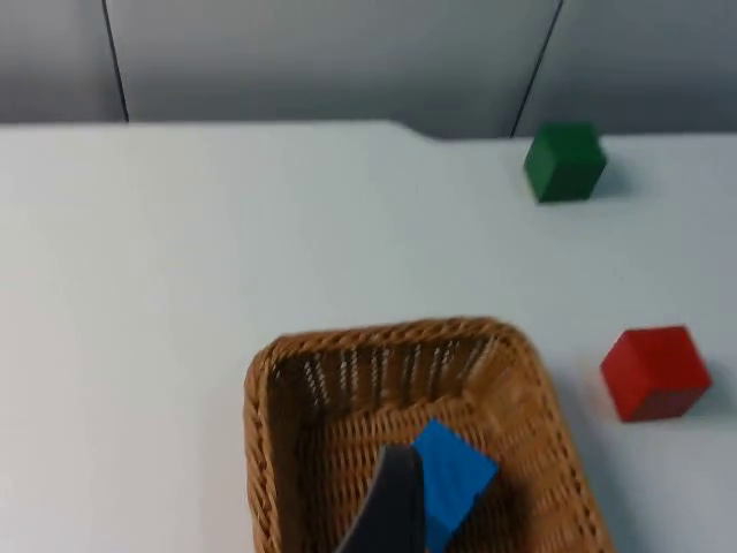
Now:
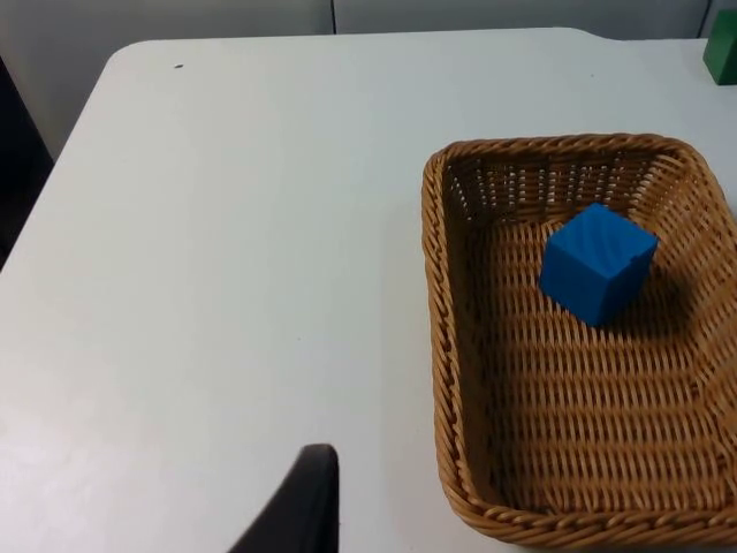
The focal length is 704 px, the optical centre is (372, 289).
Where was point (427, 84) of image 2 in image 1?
[239, 210]
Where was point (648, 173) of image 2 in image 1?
[481, 355]
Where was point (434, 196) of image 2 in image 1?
[259, 423]
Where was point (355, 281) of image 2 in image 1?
[167, 507]
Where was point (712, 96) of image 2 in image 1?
[530, 225]
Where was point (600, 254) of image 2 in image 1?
[443, 493]
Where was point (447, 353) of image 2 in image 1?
out of view
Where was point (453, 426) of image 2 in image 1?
out of view
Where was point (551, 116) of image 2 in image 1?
[375, 254]
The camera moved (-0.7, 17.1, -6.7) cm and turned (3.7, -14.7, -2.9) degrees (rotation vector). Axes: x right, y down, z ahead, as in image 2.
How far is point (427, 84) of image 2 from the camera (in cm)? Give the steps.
In image 1: (239, 210)
Lens distortion: small
Without the rotation = (239, 210) rotated by (-3.7, 14.7, 2.9) degrees = (424, 255)
Shift in y = 255 − 84 = 171 px
Pixels from centre = 255 − 289 = -34 px
Depth = (focal length × move down − pixels from centre × move ahead) / shift = (704 × 17.1 − (-34) × (-6.7)) / 171 = (12038.4 − 227.8) / 171 = 11810.6 / 171 = 69.1 cm
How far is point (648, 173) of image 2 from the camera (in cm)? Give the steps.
In image 1: (481, 355)
Lens distortion: small
Without the rotation = (481, 355) rotated by (-3.7, 14.7, 2.9) degrees = (675, 419)
Shift in y = 419 − 173 = 246 px
Pixels from centre = 419 − 289 = 130 px
Depth = (focal length × move down − pixels from centre × move ahead) / shift = (704 × 17.1 − 130 × (-6.7)) / 246 = (12038.4 − (-871)) / 246 = 12909.4 / 246 = 52.5 cm
